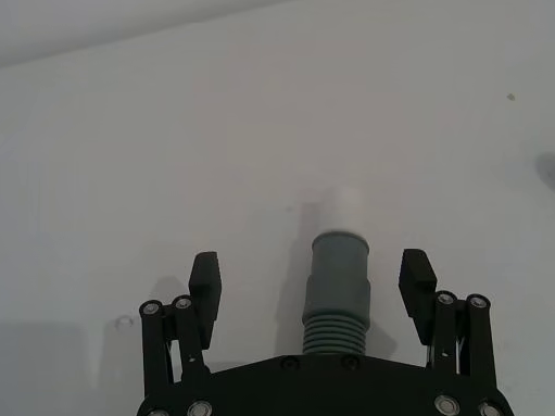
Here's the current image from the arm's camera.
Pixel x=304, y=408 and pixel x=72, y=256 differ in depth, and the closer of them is pixel x=304, y=408.
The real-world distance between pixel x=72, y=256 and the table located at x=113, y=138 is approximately 6.6 cm.
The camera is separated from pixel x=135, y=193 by 19.4 cm.
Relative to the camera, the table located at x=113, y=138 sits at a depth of 21.4 cm.
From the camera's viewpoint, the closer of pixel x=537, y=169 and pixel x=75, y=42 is pixel x=537, y=169.
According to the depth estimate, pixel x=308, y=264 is 17.8 cm from the camera.
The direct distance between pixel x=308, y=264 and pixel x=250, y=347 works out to 4.2 cm.
